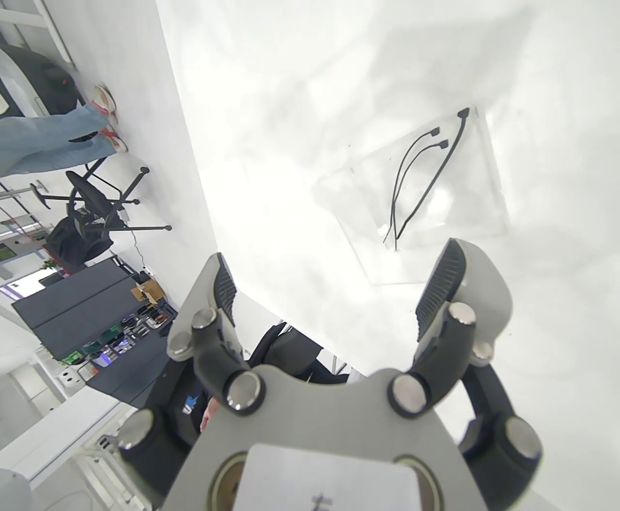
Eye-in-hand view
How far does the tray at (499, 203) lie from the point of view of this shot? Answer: The tray at (499, 203) sits about 13.7 centimetres away.
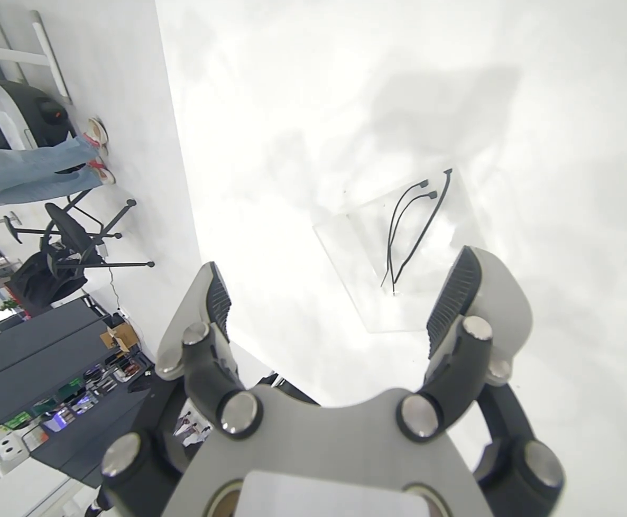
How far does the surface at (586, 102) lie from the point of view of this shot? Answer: The surface at (586, 102) sits about 9.5 centimetres away.
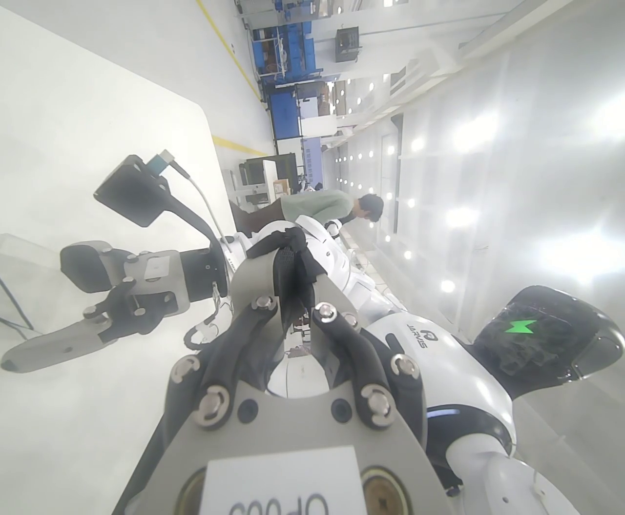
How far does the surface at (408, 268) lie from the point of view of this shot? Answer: The surface at (408, 268) sits about 592.2 centimetres away.
